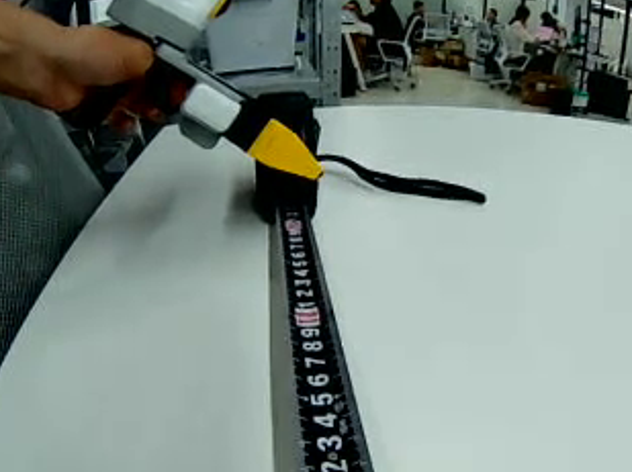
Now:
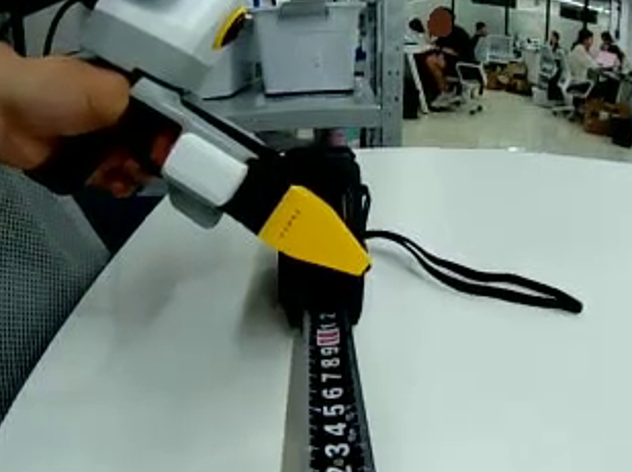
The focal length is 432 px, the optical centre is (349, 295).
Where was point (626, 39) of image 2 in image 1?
[564, 14]
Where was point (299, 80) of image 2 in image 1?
[244, 59]
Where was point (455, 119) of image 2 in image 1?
[391, 95]
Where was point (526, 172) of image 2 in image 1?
[448, 123]
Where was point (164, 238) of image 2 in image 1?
[148, 181]
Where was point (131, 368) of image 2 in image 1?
[140, 260]
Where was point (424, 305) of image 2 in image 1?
[361, 206]
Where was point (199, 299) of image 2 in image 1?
[187, 214]
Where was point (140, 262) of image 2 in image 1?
[131, 198]
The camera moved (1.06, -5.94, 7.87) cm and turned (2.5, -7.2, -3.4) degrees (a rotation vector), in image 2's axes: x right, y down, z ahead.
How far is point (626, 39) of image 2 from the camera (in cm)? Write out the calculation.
Same point in image 1: (564, 14)
Lens distortion: too large to triangulate
Depth by eye ≈ 439.0 cm
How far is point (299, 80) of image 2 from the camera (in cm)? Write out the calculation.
Same point in image 1: (244, 59)
Lens distortion: too large to triangulate
Depth by eye ≈ 105.6 cm
